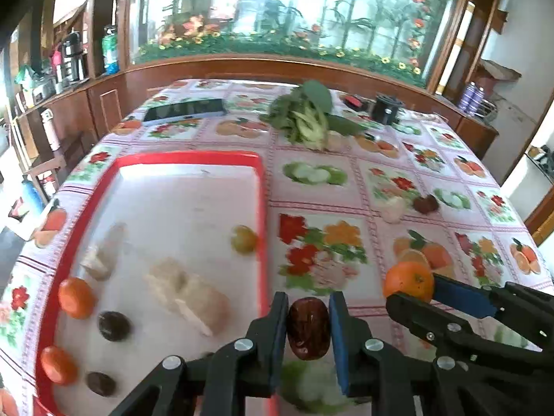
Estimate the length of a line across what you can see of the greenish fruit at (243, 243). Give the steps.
Physical size ≈ 2.5 cm
Endpoints: (241, 254), (247, 226)
Size in the image = √((247 − 241)² + (254 − 226)²) = 29 px
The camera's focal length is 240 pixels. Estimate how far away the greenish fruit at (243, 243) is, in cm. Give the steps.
Depth = focal length × physical size ÷ size in the image = 240 × 2.5 ÷ 29 = 20.7 cm
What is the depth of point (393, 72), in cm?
107.7
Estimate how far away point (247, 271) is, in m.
0.200
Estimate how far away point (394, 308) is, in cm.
12.9
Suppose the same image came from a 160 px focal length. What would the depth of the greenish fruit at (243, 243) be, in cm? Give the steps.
Depth = focal length × physical size ÷ size in the image = 160 × 2.5 ÷ 29 = 13.8 cm
